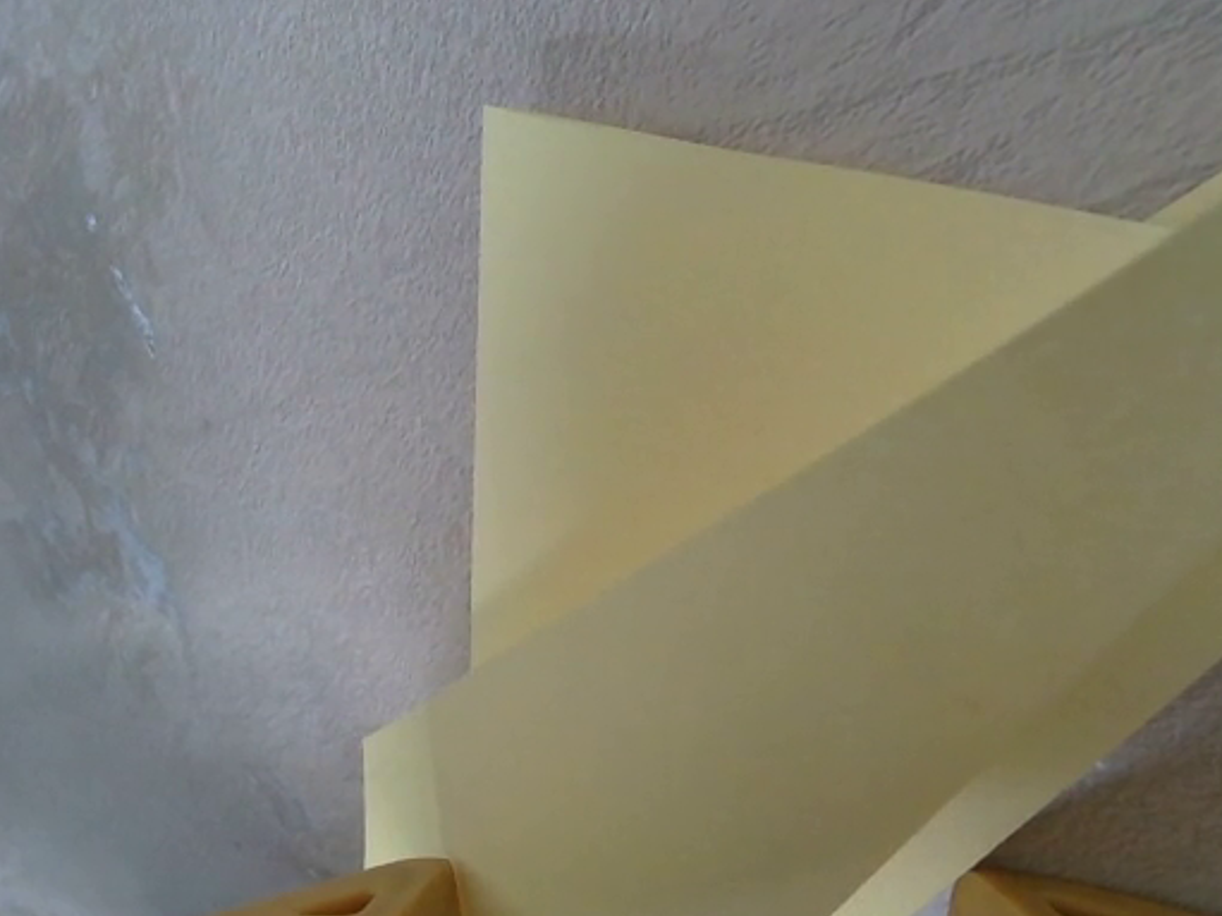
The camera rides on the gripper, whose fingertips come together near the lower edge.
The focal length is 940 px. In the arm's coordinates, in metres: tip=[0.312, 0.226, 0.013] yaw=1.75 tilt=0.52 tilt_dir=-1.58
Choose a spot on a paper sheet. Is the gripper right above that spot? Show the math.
Paper sheet: pixel (699, 759)
Spot straight below the gripper: (719, 899)
Error right in the image ≈ -0.002 m
Error up in the image ≈ 0.015 m
Image right, in the arm's axes = (cos(yaw), sin(yaw)) = (cos(1.75), sin(1.75)) = (-0.178, 0.984)
Image up, in the arm's axes = (-sin(yaw), cos(yaw)) = (-0.984, -0.178)
Move = error right · image right + error up · image up = -0.002 · (-0.178, 0.984) + 0.015 · (-0.984, -0.178) = (-0.014, -0.005) m
Target = tip + move = (0.312, 0.226) + (-0.014, -0.005) = (0.298, 0.221) m
Distance to move = √((-0.014)² + (-0.005)²) = 0.015 m
Lined up (within 0.02 m)? 0.015 < 0.02, so yes
